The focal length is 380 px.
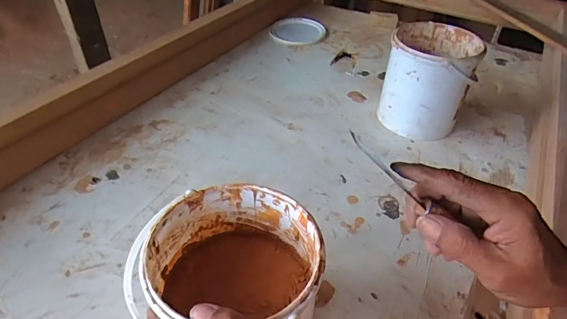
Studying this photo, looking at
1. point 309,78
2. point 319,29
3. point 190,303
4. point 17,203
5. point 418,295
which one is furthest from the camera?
point 319,29

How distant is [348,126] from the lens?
33.26 inches

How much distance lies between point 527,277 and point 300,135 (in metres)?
0.568

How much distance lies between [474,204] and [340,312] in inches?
12.15

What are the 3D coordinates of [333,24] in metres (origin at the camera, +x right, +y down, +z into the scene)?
(0.175, -0.470, 1.307)

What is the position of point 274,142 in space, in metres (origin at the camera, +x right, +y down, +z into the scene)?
(-0.018, -0.035, 0.795)

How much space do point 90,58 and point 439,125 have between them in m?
1.393

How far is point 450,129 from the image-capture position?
2.636ft

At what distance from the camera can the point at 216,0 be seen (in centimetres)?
249.0

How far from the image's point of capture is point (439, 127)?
796 millimetres

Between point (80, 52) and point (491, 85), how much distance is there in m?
1.496

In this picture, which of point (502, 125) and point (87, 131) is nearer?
point (87, 131)

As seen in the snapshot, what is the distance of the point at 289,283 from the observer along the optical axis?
445 mm

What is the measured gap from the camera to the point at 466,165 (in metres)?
0.753

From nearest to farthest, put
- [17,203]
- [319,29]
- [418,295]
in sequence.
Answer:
[418,295] → [17,203] → [319,29]

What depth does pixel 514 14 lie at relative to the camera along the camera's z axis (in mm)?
1036

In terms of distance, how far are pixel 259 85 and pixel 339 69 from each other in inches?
9.65

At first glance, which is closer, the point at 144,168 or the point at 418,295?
the point at 418,295

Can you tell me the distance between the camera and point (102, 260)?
0.575 meters

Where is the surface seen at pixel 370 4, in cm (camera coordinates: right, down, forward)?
(38.0, -67.8, 163.9)

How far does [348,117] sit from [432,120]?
18.7 cm

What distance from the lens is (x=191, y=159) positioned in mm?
744

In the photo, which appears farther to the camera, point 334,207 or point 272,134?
point 272,134
